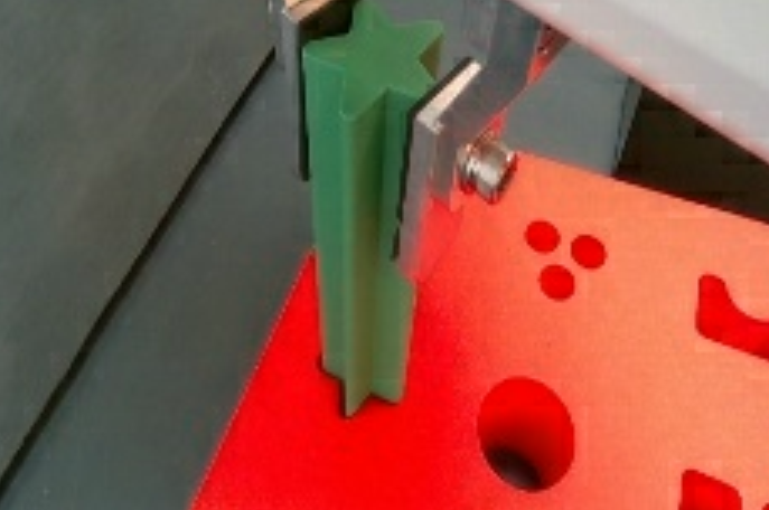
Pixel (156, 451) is 0.0 centimetres above the table.
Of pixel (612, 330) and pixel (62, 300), pixel (612, 330) is higher.
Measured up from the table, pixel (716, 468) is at 4.4 centimetres.
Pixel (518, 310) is 4.7 centimetres above the table.
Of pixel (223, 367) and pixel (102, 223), pixel (102, 223) is higher.
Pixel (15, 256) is 4.9 centimetres above the table.
